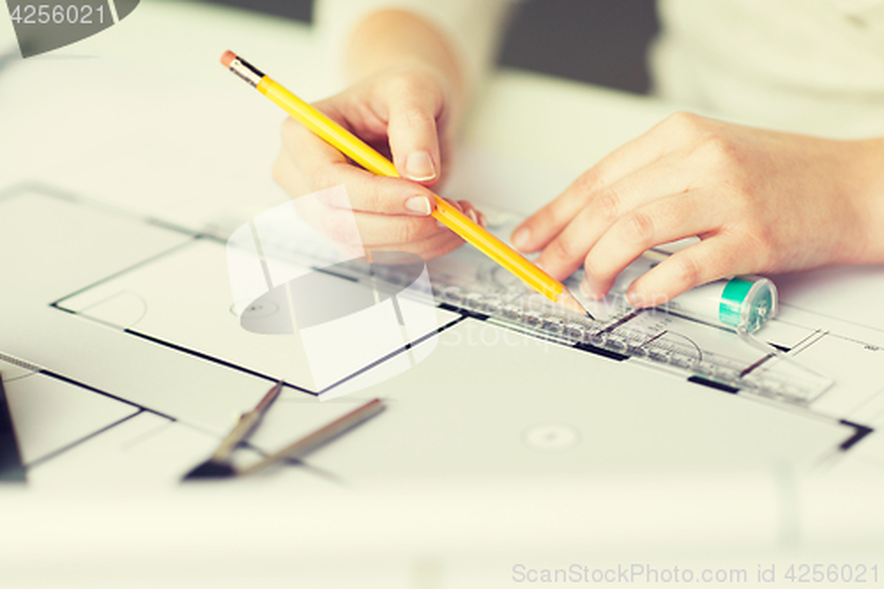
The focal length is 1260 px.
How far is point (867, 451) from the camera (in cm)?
41.2
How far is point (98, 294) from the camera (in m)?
0.504
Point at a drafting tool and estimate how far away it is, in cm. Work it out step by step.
Location: (388, 168)
Opposite edges: (221, 55), (586, 313)
Span in pixels = √((586 - 221)² + (313 - 55)²) = 447 px
Physical span ≈ 17.5 cm
Distance from the camera = focal length · physical span / span in pixels = 1260 · 17.5 / 447 = 49.3 cm
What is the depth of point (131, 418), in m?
0.426
